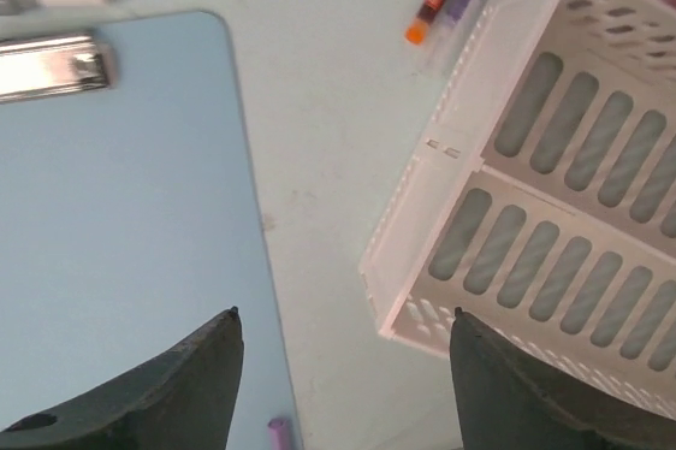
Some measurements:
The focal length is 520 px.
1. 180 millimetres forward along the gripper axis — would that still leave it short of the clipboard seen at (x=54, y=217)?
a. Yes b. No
b
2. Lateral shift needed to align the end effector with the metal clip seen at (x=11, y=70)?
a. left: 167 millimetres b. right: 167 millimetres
a
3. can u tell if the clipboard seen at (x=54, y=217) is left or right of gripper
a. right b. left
b
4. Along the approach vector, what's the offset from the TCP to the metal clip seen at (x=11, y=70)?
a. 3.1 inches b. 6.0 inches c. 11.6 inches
b
